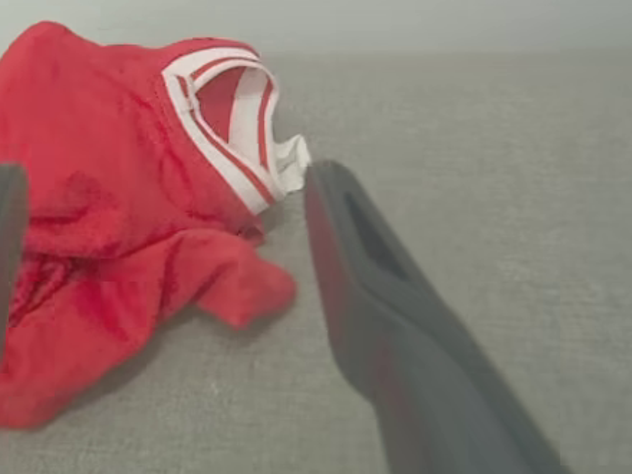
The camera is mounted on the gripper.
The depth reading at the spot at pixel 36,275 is 24.3 centimetres.
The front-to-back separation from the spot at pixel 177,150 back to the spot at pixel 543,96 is 11.4 centimetres.
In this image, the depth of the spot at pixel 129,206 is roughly 24.7 centimetres.
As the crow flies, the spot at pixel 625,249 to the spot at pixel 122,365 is 19.6 centimetres.
